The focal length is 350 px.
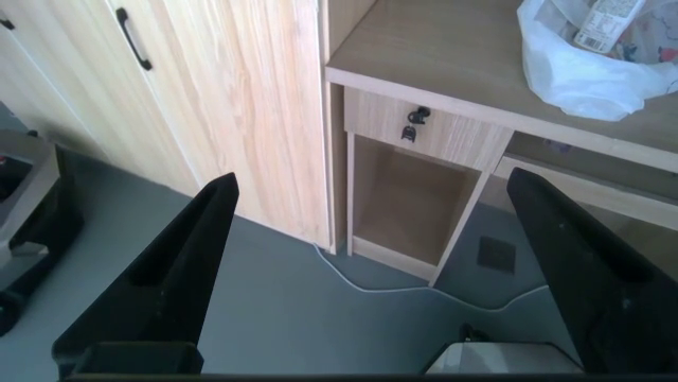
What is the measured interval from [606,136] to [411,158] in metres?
0.725

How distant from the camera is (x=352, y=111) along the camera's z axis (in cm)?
65.4

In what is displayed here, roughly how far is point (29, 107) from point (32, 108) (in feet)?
0.046

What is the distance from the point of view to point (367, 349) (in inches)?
38.18

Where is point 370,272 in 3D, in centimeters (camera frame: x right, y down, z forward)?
(9.3, 23.4, 110.1)

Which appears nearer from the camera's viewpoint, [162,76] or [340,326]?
[162,76]

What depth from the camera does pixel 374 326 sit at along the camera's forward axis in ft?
3.305

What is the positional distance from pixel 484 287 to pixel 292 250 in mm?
605

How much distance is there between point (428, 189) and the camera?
1139mm

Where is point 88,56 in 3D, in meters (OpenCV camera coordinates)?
(-0.584, -0.325, 0.810)

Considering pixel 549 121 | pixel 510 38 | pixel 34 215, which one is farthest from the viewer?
pixel 34 215

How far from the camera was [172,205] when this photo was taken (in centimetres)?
121.8

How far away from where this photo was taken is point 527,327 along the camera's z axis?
100.9 cm

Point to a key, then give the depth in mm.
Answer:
(409, 131), 611 mm

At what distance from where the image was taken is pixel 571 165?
0.594 meters

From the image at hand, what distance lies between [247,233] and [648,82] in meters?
1.044

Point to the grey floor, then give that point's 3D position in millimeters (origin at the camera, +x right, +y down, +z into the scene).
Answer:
(286,276), at (-167, 245, 1090)

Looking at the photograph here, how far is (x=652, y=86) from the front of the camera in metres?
0.482

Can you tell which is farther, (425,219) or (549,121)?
(425,219)
